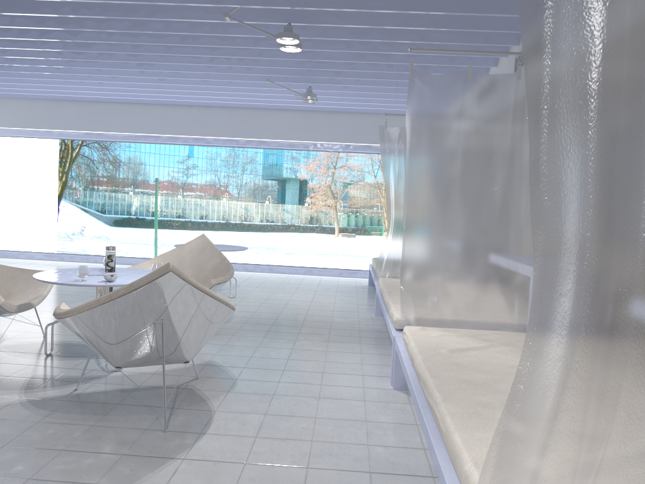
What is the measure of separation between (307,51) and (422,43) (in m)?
1.12

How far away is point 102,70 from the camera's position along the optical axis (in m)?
6.55

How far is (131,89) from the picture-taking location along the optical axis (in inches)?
299

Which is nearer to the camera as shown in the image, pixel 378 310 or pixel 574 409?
pixel 574 409

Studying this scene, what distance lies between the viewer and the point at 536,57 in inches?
43.0

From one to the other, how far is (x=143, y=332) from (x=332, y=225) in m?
7.56

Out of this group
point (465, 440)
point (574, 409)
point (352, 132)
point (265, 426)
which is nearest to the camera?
point (574, 409)

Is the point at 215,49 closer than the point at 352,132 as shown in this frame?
Yes

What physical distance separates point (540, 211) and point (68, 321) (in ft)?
7.29

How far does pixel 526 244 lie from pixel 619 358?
227cm

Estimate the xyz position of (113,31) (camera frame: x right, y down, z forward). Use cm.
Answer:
(-179, -181, 479)

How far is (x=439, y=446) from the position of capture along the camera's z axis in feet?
5.84

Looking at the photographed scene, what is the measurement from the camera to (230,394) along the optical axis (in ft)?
9.99

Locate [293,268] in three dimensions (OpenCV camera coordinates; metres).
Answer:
(-0.44, 0.41, 8.51)

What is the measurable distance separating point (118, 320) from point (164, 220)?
313 inches

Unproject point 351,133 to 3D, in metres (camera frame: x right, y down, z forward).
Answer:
(0.43, -1.60, 8.21)

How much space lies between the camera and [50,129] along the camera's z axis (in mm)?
8426

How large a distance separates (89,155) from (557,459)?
413 inches

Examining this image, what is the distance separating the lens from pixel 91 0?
4.06 m

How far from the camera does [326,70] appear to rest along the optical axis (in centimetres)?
608

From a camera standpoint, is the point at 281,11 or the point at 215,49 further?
the point at 215,49

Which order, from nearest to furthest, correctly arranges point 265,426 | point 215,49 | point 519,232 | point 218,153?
point 265,426, point 519,232, point 215,49, point 218,153

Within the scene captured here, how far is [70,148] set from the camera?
1023cm
